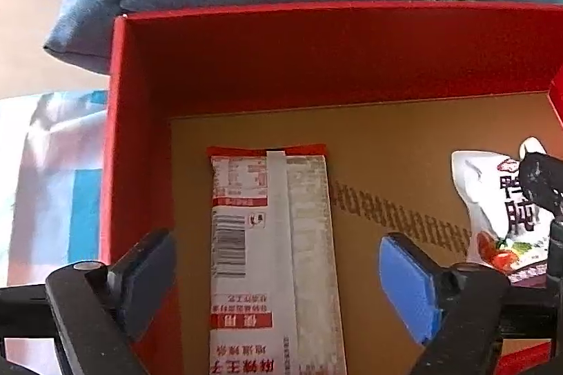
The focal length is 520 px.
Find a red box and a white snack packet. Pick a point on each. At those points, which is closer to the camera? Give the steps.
Red box: pixel (180, 64), depth ≈ 25.4 cm
White snack packet: pixel (276, 331), depth ≈ 20.4 cm
Compare the depths: 20.4 < 25.4
Answer: white snack packet
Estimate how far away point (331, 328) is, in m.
0.207
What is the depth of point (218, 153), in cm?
26.3
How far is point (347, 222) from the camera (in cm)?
24.8
